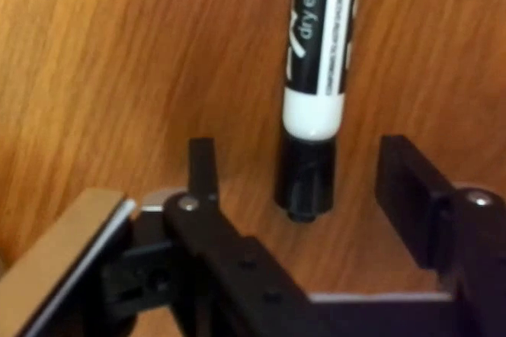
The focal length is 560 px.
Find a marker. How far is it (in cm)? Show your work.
Position in the image: (323, 0)
Edges: (290, 22), (352, 29)
Span in the image = √((352 − 290)² + (29 − 22)²) = 62 px
Physical span ≈ 1.7 cm
Depth = focal length × physical span ÷ span in the image = 560 × 1.7 ÷ 62 = 15.4 cm
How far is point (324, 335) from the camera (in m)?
0.077
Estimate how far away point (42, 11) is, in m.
0.156
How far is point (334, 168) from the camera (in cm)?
17.1
